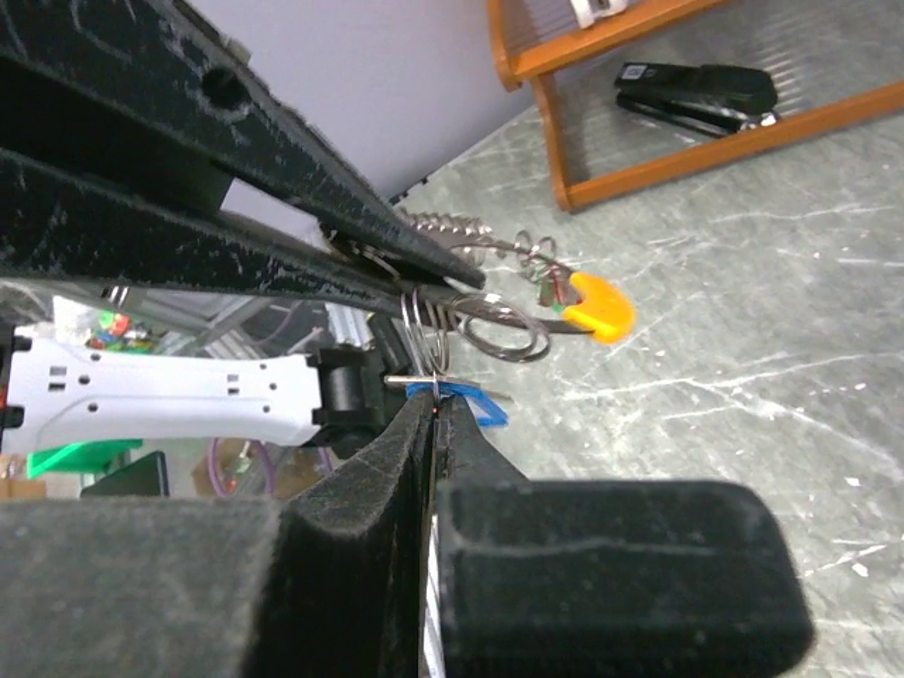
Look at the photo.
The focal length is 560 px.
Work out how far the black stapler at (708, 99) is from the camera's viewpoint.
I'd say 47.4 cm.

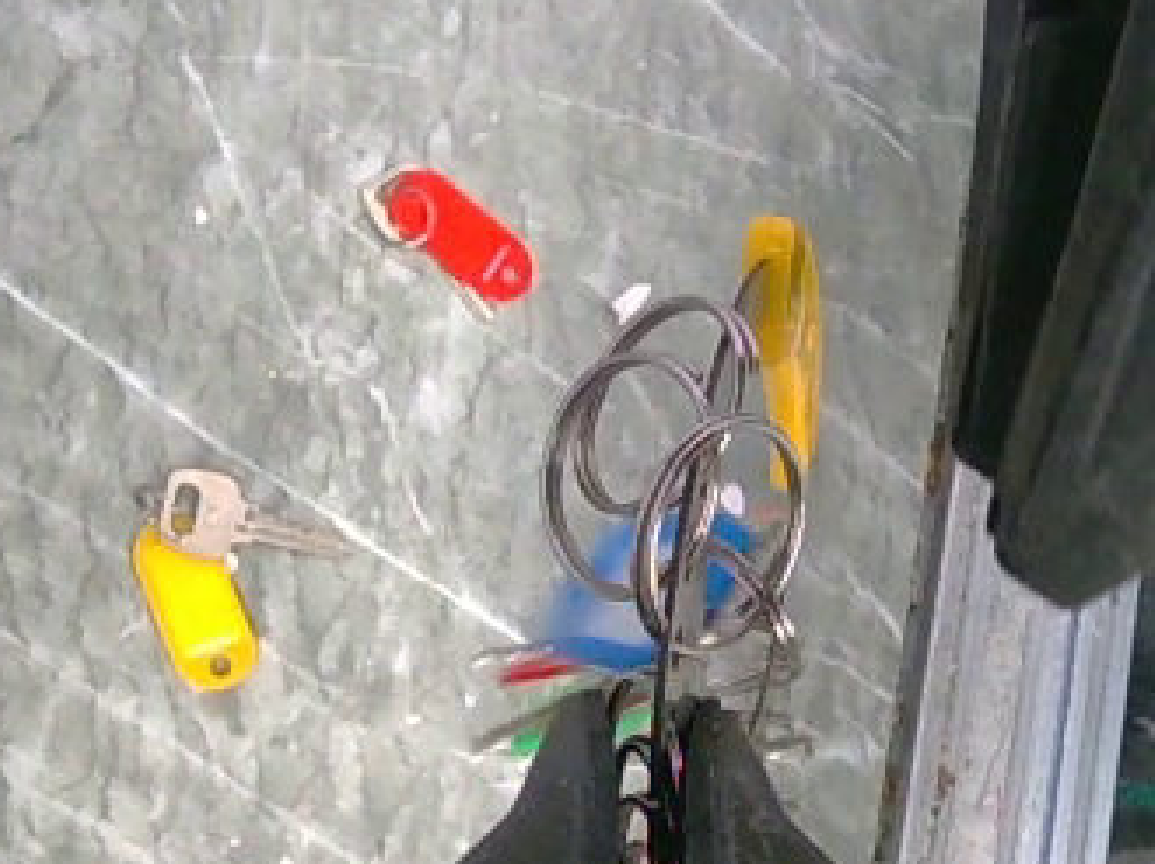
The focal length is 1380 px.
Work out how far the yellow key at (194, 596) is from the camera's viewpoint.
I'd say 37.1 cm.

